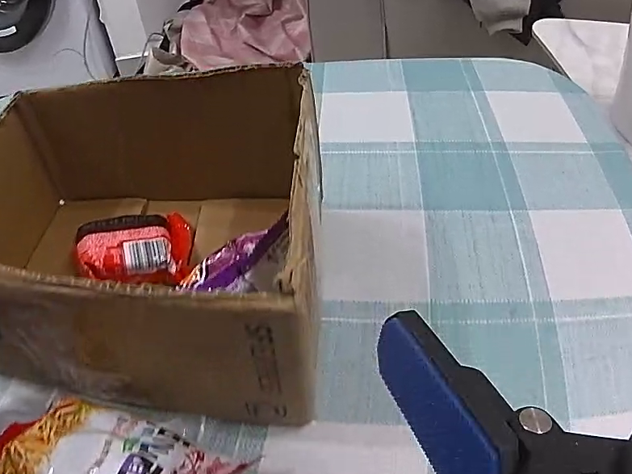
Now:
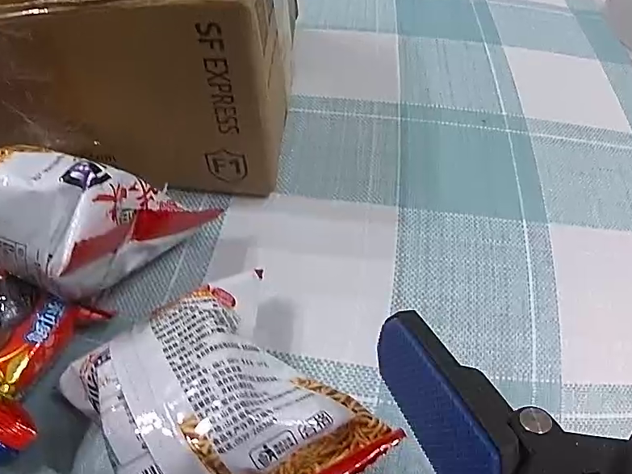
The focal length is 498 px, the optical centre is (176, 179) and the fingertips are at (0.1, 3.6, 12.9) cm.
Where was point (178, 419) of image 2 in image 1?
out of view
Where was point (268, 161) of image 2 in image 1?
[306, 400]
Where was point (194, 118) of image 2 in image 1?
[236, 382]
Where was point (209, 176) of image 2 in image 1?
[247, 415]
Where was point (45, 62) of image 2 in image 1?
[78, 326]
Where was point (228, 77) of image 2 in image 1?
[275, 358]
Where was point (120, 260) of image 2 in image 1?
out of view
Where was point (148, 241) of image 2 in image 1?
out of view
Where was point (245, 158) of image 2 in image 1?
[286, 406]
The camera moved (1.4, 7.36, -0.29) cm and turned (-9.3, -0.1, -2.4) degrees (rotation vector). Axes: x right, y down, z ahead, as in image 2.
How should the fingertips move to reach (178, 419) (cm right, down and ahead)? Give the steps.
Same point in image 1: out of view, so can't triangulate
Estimated depth ≈ 11.5 cm
Right of the camera ≈ 0.1 cm
Down from the camera ≈ 6.1 cm
Offset = (right, down, depth) - fingertips = (0.1, 6.1, 11.5) - (0.1, 3.6, 12.9) = (0.0, 2.5, -1.4) cm
Between the fingers? no
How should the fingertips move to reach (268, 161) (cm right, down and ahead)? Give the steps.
Same point in image 1: (306, 400)
Lens distortion: too large to triangulate
Estimated depth ≈ 20.4 cm
Right of the camera = (x - centre x) · depth / focal length = (268 - 176) · 20.4 / 498 = 3.8 cm
Down from the camera = (y - centre y) · depth / focal length = (161 - 179) · 20.4 / 498 = -0.7 cm
Offset = (right, down, depth) - fingertips = (3.8, -0.7, 20.4) - (0.1, 3.6, 12.9) = (3.7, -4.3, 7.5) cm
Between the fingers? no
